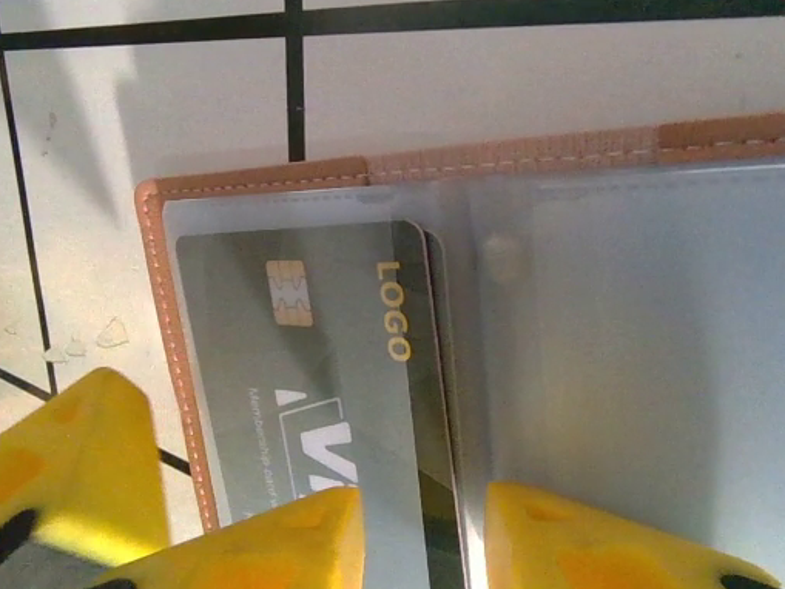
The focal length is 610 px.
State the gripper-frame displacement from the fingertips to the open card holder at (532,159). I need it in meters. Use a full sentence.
Relative to the jaws and in their own frame, the open card holder at (532,159) is 0.015 metres to the right, 0.051 metres up and 0.015 metres forward.
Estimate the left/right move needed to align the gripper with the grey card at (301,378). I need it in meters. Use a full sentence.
The left/right gap between the gripper fingers and the grey card at (301,378) measures 0.021 metres to the left.
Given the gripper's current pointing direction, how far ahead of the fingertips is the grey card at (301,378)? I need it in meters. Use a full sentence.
Ignoring sideways offset, the grey card at (301,378) is ahead of the fingertips along the gripper's pointing direction by 0.020 metres.
